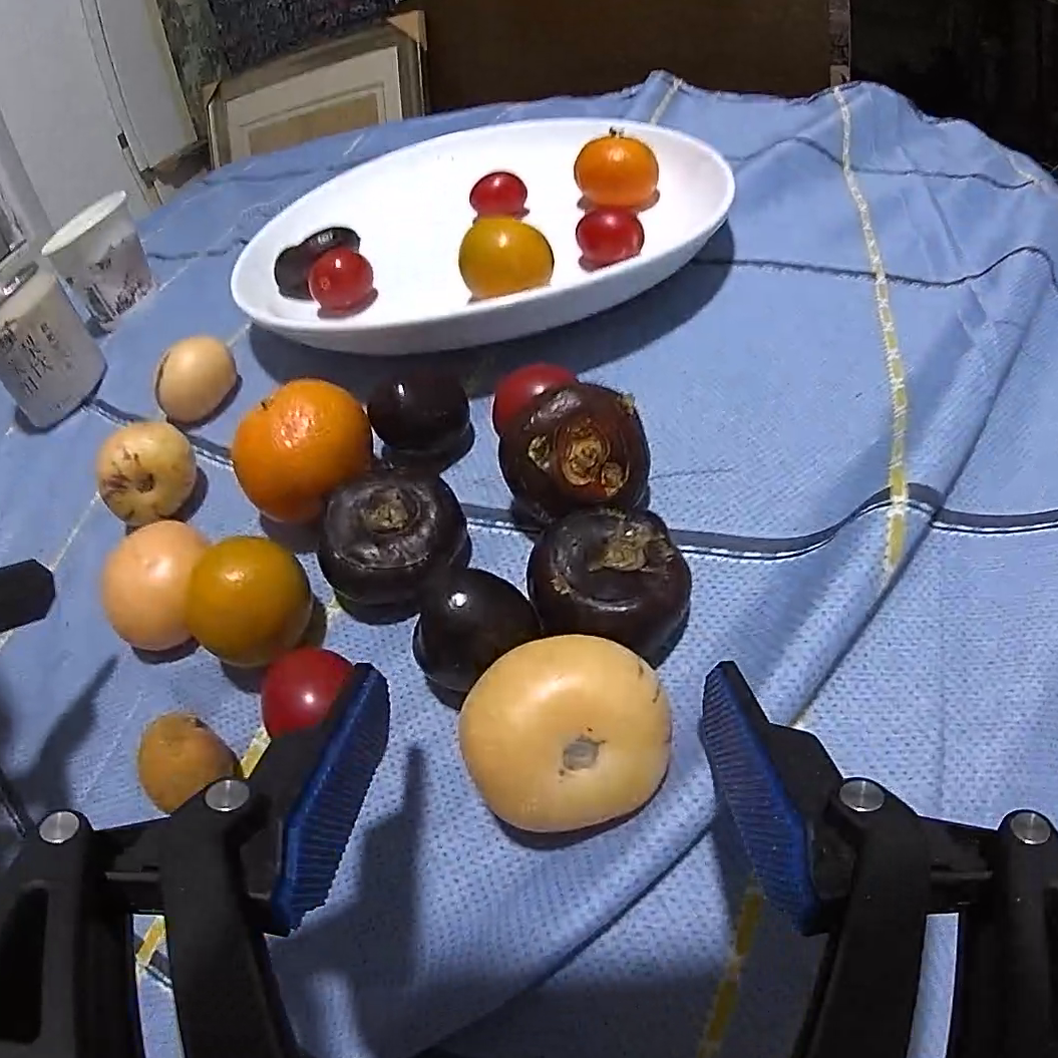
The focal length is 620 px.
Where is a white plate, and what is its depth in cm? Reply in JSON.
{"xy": [407, 207], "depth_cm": 34.9}
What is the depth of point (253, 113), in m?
1.157
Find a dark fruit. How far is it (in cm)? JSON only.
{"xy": [608, 574], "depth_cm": 14.5}
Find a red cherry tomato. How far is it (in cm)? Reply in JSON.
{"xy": [608, 234], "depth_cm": 24.1}
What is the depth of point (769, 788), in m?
0.077
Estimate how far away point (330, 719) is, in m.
0.093
